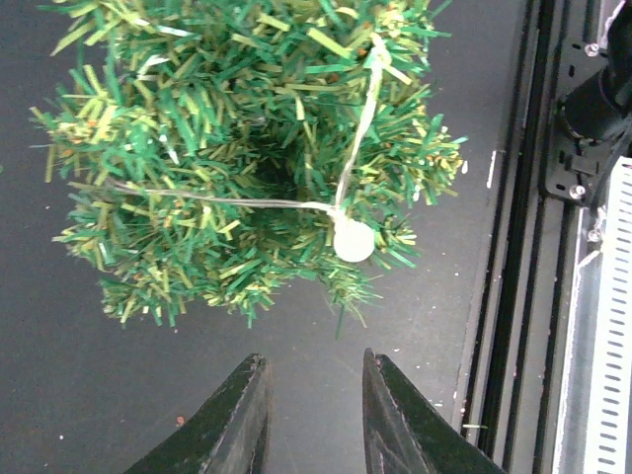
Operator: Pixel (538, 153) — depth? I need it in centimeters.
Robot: 41.9
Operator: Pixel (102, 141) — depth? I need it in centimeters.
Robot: 11.2
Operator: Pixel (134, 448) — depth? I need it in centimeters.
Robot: 32.5
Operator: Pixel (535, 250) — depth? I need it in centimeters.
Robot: 39.9
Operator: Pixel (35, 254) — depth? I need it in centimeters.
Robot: 34.9
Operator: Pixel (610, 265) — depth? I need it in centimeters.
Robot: 40.2
